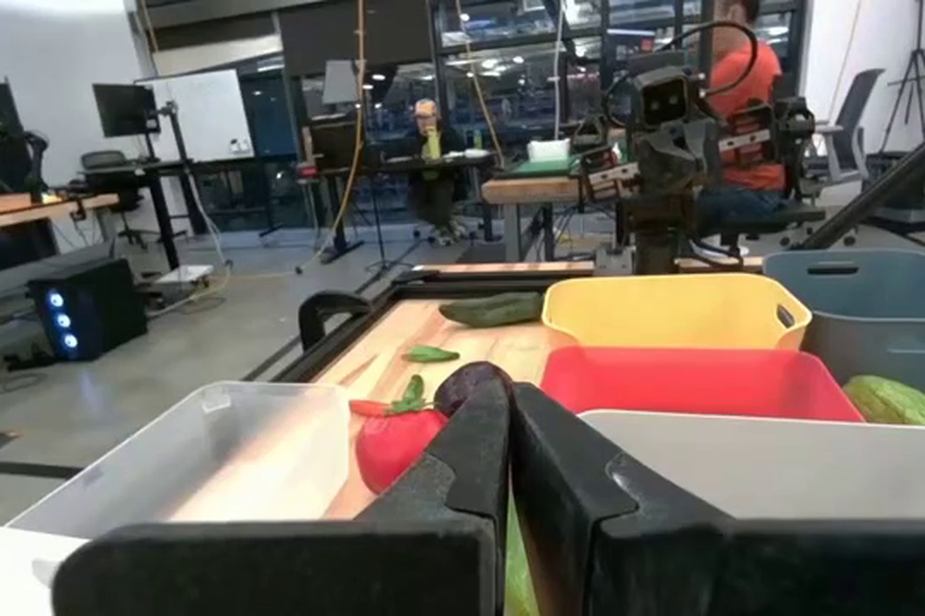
### what correction lines the end effector up with the white bin near (775, 469)? horizontal and vertical
Report lengths in centimetres. Tell me briefly.
About 15.9 centimeters to the right and 12.1 centimeters down.

### If the hand keeps moving straight where it points, how far until the fingertips are level with the white bin near (775, 469), in centimetres? Tell me briefly.
Around 15.0 centimeters forward.

### From the camera's perspective on the wrist, up or down to point at the red tomato near (398, 435)? Tell me briefly.
Down from the camera's view.

